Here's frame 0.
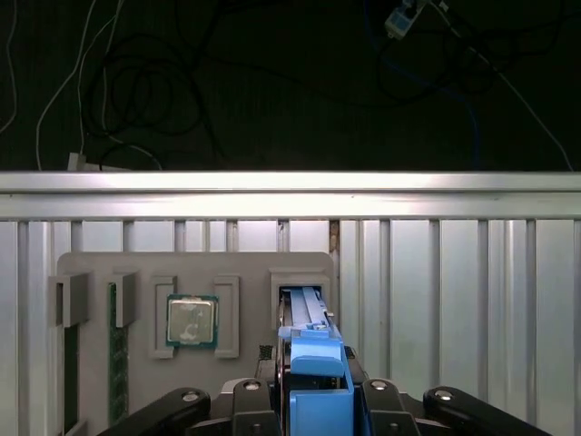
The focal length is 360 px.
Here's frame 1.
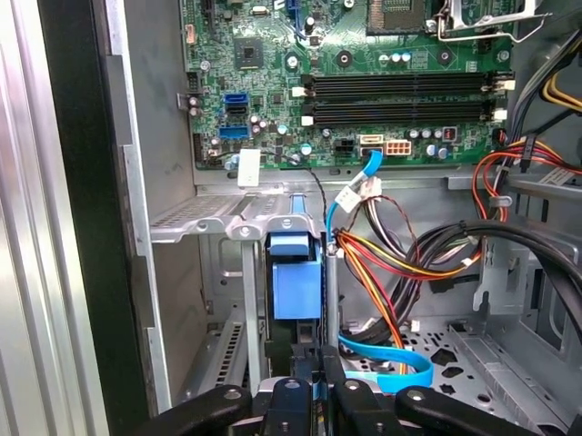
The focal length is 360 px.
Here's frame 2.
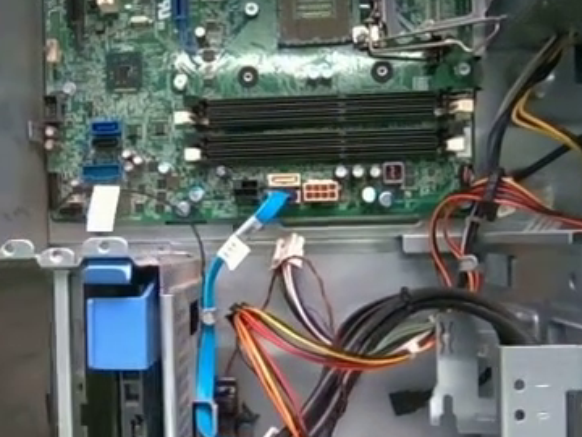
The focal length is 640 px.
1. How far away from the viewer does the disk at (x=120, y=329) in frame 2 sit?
~22.7 centimeters
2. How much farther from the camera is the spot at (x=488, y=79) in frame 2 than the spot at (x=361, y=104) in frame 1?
10.6 centimeters
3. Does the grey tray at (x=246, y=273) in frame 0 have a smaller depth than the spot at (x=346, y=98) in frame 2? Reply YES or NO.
YES
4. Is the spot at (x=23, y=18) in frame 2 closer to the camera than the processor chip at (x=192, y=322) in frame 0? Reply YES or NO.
NO
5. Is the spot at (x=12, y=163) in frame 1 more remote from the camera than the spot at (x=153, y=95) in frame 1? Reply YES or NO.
YES
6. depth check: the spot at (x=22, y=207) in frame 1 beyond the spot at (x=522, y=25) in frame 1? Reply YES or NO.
YES
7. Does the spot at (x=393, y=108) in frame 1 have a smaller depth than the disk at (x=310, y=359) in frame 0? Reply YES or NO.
NO
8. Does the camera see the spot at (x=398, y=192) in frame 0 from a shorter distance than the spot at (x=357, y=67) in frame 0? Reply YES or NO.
YES
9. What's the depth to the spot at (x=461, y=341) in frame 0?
~28.5 centimeters
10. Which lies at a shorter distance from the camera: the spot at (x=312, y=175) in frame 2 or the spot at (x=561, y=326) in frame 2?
the spot at (x=561, y=326) in frame 2
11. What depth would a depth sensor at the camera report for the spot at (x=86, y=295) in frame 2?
~22.7 centimeters
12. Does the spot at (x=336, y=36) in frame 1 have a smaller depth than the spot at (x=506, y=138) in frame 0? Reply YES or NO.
YES
